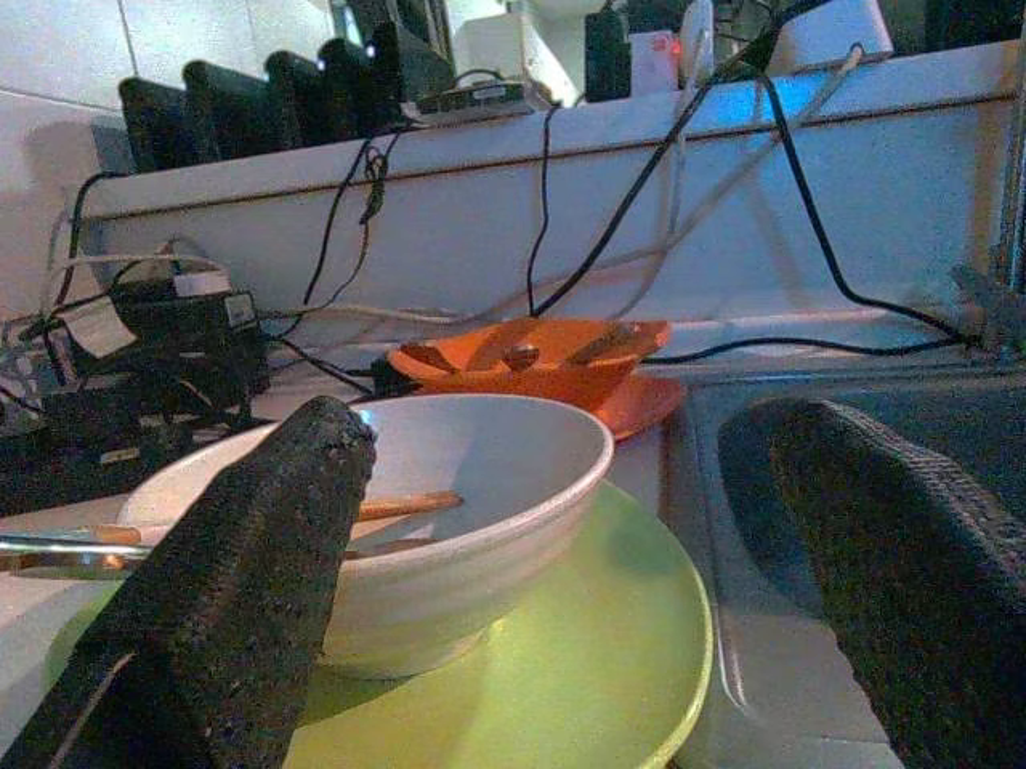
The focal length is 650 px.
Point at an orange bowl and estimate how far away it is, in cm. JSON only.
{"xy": [475, 353], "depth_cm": 51.3}
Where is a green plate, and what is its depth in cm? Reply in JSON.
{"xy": [589, 676], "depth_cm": 19.9}
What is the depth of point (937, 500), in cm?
6.7
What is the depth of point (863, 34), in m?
0.458
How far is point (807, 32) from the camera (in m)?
0.472
